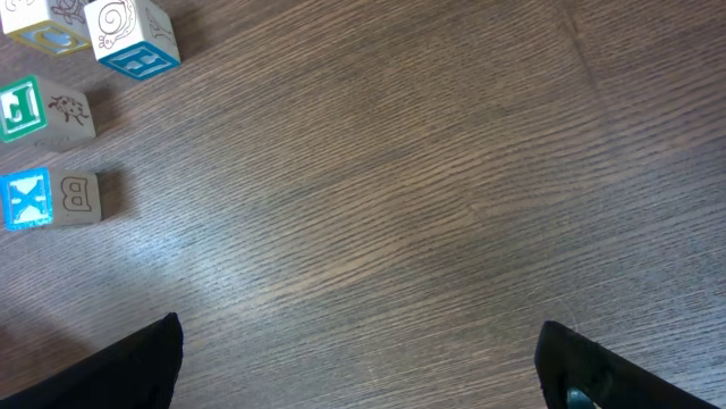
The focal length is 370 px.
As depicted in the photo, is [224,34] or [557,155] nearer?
[557,155]

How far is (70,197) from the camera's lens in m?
0.20

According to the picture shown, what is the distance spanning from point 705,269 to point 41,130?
33.8cm

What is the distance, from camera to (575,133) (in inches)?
7.09

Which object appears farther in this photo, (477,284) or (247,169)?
(247,169)

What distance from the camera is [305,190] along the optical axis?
7.85 inches

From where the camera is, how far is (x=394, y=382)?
18.8 cm

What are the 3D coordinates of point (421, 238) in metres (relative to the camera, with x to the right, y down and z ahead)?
(0.032, 0.018, 0.189)

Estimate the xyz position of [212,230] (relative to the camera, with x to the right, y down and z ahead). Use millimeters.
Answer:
(-83, 15, 206)

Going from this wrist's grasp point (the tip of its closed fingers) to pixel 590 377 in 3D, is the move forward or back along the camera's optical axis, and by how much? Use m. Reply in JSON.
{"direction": "back", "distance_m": 0.022}

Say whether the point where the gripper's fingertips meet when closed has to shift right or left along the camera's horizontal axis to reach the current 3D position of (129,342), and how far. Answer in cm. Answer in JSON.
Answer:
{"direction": "left", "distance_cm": 4.8}

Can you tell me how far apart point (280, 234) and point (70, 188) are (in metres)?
0.12

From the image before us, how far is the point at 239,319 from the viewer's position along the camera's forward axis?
202 millimetres

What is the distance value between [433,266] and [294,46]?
142mm

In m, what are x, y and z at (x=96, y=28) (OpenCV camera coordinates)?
(-0.136, -0.090, 0.189)

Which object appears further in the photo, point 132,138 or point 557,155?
point 132,138

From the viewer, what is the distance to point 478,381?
0.18 m

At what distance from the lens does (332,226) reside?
19.6cm

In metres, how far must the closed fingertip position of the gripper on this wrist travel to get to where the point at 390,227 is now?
0.10

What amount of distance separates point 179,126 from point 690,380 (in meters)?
0.29

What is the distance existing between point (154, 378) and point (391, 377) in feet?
0.43

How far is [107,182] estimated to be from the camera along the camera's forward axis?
21.8cm

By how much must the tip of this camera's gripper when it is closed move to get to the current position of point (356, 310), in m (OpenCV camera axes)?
(-0.001, 0.021, 0.097)

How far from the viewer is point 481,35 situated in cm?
18.9

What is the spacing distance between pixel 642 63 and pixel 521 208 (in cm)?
9.1
